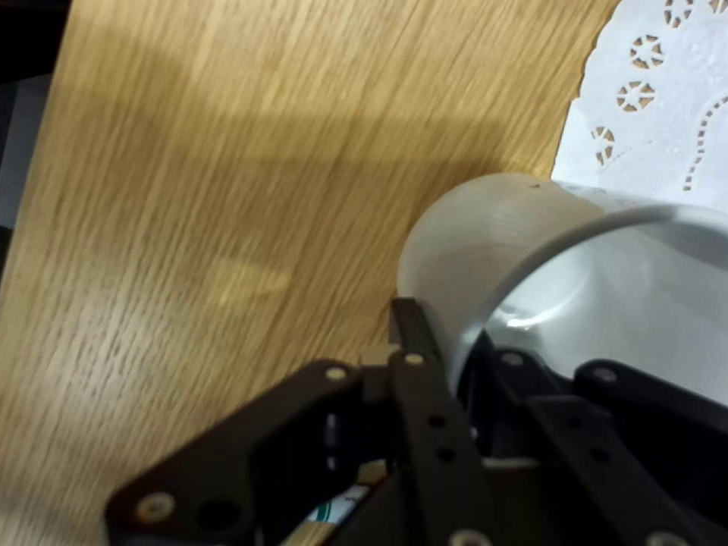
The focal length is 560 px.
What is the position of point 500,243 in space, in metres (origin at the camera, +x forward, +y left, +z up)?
(0.137, -0.033, 0.007)

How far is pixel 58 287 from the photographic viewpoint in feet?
0.670

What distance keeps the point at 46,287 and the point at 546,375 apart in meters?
0.179

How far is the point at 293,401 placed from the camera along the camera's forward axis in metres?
0.109

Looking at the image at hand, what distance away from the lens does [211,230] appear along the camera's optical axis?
0.206 meters

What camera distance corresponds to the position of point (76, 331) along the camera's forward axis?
0.697ft

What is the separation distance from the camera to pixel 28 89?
77.4cm

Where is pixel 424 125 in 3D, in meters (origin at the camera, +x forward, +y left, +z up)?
(0.206, -0.022, 0.054)

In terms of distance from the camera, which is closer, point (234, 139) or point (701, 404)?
point (701, 404)

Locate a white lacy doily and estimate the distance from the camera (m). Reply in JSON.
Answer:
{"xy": [725, 68], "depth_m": 0.217}

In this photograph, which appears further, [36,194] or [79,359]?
[79,359]

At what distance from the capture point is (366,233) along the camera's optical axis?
0.717 ft

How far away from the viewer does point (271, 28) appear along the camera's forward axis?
0.600 feet

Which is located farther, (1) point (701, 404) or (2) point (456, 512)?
(1) point (701, 404)

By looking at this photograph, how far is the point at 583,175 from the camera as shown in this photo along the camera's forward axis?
0.225 m

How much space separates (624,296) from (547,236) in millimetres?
81

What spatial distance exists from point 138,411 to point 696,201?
0.815 ft

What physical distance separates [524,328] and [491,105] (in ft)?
0.277
